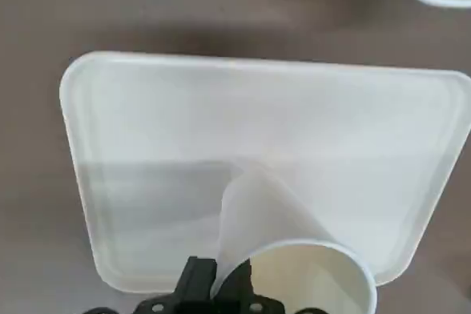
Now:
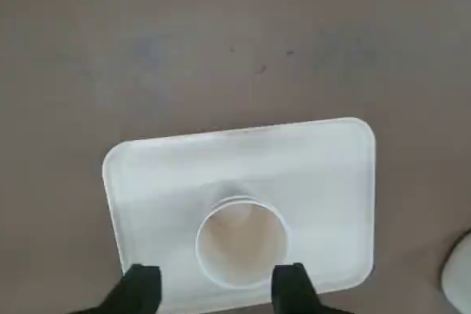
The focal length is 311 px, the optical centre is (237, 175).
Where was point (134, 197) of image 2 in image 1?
[110, 140]
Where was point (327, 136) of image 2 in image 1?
[411, 96]
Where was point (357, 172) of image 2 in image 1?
[433, 154]
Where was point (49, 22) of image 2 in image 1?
out of view
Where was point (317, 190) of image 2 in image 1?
[371, 169]
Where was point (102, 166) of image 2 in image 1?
[61, 85]
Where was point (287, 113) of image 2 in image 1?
[363, 48]
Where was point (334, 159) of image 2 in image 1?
[409, 131]
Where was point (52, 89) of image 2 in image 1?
out of view
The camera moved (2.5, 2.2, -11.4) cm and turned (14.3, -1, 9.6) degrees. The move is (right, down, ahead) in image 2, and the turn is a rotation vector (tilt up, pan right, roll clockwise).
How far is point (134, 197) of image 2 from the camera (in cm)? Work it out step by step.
In image 1: (110, 140)
Lens distortion: small
Without the rotation = (110, 140) rotated by (-14.3, 1, -9.6) degrees = (117, 239)
Disparity in y = 239 - 197 = 42 px
Pixels from centre = 239 - 175 = 64 px
Depth = (focal length * move down - pixels from centre * move ahead) / disparity = (311 * 2.2 - 64 * (-11.4)) / 42 = (684.2 - (-729.6)) / 42 = 1413.8 / 42 = 33.7 cm
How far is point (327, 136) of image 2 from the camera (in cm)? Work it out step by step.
In image 1: (411, 96)
Lens distortion: small
Without the rotation = (411, 96) rotated by (-14.3, 1, -9.6) degrees = (402, 147)
Disparity in x = 402 - 327 = 75 px
Pixels from centre = 402 - 237 = 165 px
Depth = (focal length * move right - pixels from centre * move ahead) / disparity = (311 * 2.5 - 165 * (-11.4)) / 75 = (777.5 - (-1881)) / 75 = 2658.5 / 75 = 35.4 cm
